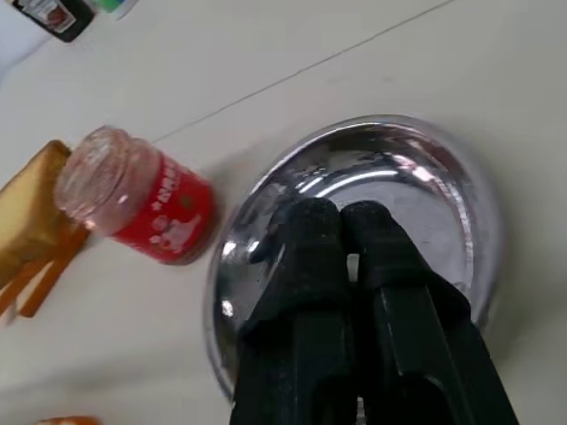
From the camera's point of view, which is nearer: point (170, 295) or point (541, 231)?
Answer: point (541, 231)
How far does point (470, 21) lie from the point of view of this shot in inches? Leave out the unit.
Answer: 9.6
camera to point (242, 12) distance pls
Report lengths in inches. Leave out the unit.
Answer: 16.1
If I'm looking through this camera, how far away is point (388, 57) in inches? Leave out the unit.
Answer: 10.6
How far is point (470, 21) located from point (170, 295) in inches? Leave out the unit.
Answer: 9.1
